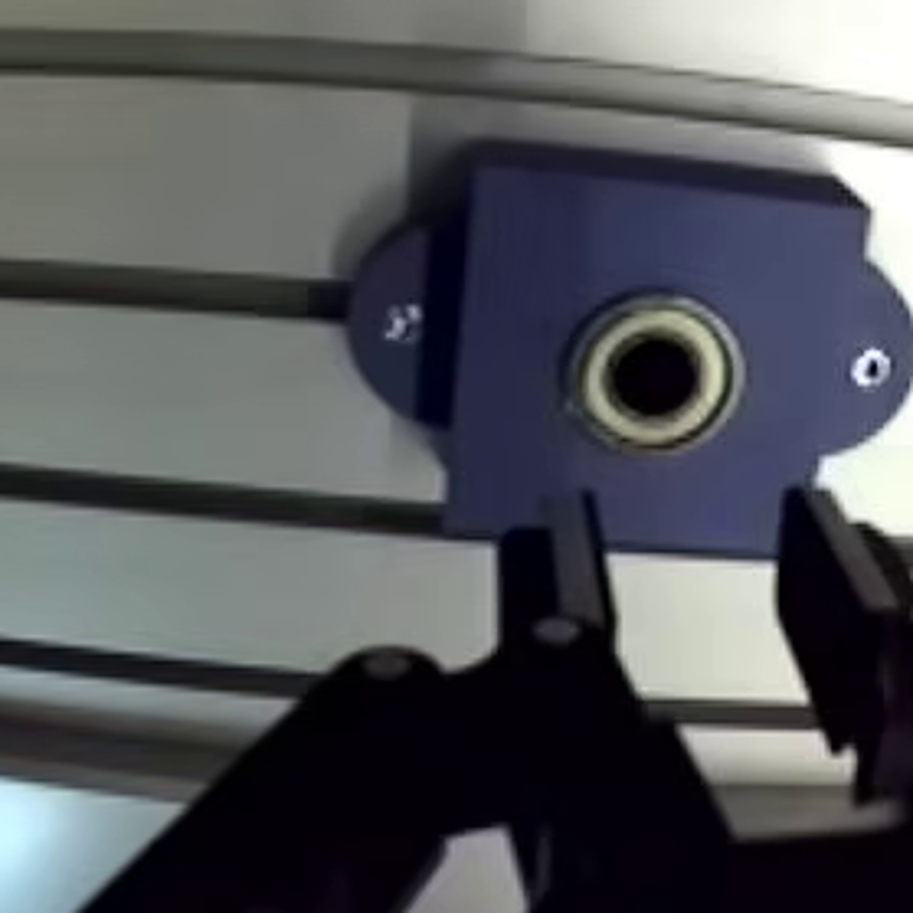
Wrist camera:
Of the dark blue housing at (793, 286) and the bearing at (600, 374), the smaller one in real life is the bearing.
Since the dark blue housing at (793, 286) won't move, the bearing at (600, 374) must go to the right in the image to meet it.
